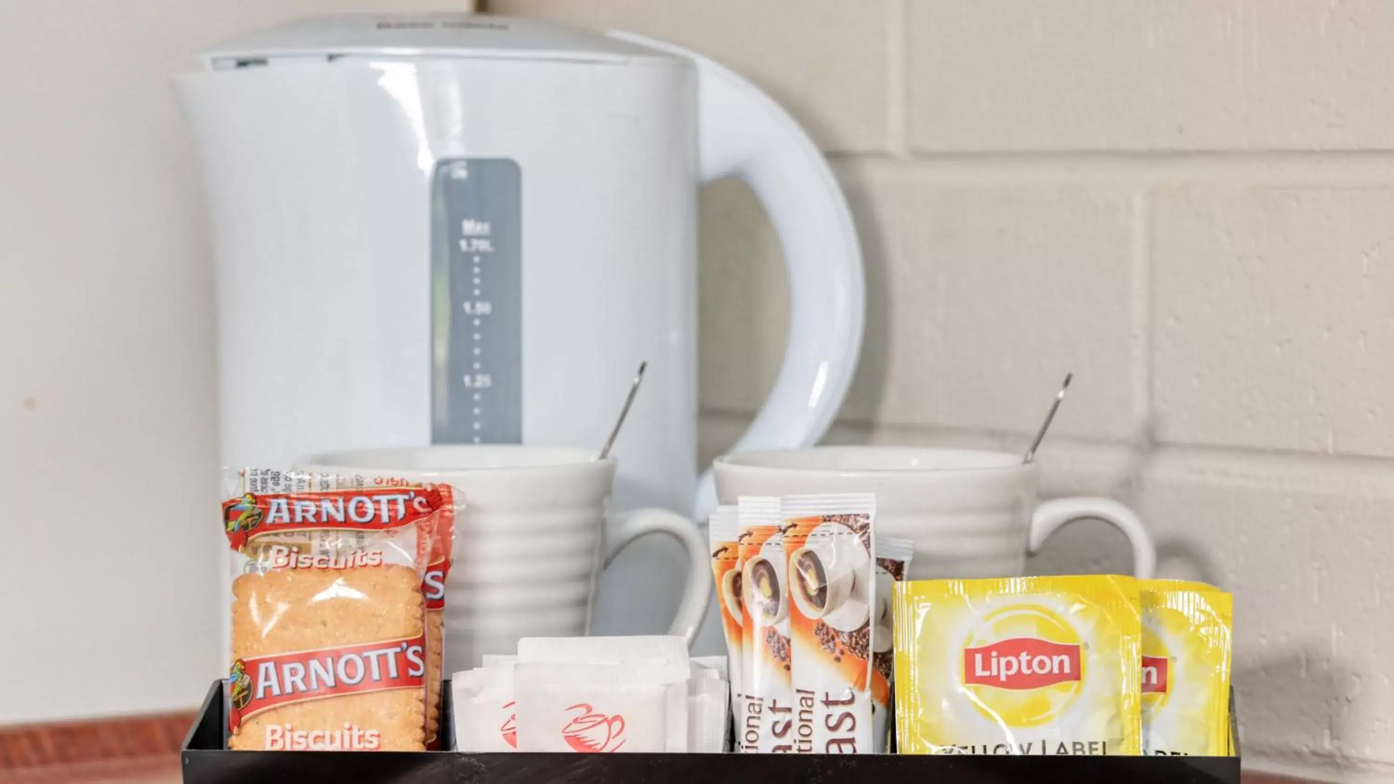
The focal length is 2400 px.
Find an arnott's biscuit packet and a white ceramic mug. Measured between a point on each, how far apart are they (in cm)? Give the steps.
Arnott's biscuit packet: pixel (326, 611), depth ~ 66.2 cm
White ceramic mug: pixel (936, 501), depth ~ 69.2 cm
Gap across the image ~ 17.3 cm
Depth gap = 69.2 - 66.2 = 3.0 cm
Distance = sqrt(gap across the image**2 + depth gap**2) = sqrt(17.3**2 + 3.0**2) = 17.6 cm
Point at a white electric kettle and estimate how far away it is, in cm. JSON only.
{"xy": [495, 243], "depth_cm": 79.0}
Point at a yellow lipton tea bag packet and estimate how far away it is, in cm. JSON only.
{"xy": [1018, 667], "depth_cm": 65.3}
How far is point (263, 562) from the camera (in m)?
0.673
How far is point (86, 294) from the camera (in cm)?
90.6
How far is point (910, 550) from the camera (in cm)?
68.5
